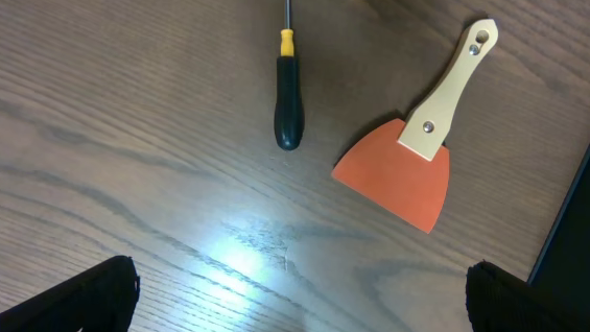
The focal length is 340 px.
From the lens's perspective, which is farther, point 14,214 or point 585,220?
point 14,214

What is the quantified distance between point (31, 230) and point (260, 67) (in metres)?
0.243

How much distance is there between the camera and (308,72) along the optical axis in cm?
29.0

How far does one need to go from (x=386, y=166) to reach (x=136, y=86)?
8.79 inches

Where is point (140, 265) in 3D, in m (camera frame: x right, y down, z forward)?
(-0.134, 0.087, 0.300)

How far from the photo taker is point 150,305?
0.302 m

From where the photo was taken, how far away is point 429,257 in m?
0.299

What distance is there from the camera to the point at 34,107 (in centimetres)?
29.2

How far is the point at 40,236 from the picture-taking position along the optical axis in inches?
11.76

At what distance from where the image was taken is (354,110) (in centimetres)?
29.2

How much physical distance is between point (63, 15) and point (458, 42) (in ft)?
1.117

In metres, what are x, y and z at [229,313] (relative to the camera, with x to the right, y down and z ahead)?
(-0.058, 0.130, 0.303)

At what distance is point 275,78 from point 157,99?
0.103 metres

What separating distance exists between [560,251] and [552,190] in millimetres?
53

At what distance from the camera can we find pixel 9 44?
28.9 cm

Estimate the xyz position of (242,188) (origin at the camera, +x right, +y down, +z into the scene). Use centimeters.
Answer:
(-4.5, 1.9, 29.6)

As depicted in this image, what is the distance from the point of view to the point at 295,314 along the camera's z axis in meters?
0.302

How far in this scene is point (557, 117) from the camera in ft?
0.956

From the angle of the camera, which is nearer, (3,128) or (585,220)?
(585,220)

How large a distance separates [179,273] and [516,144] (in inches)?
12.53
